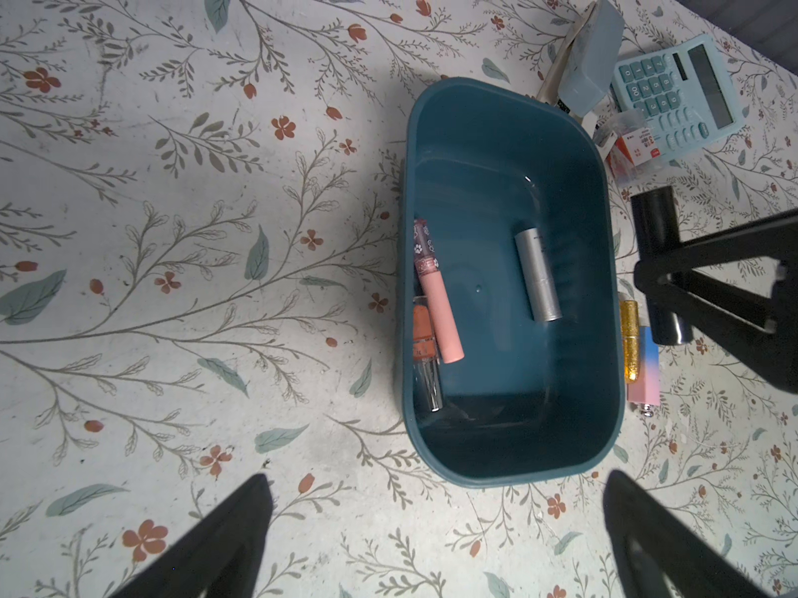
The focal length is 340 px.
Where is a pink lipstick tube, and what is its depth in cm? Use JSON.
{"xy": [426, 264], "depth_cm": 24.5}
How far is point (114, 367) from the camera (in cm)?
18.7
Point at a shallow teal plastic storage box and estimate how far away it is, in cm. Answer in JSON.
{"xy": [502, 165], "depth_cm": 29.9}
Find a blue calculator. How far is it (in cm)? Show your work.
Location: (676, 83)
Endpoints: (659, 50), (697, 148)
Size in the image = sqrt((697 - 659)^2 + (148 - 50)^2) = 105 px
Real size ≈ 11.8 cm
Distance = focal length * real size / size in the image = 340 * 11.8 / 105 = 38.2 cm
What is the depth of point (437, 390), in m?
0.234
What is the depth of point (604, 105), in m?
0.379
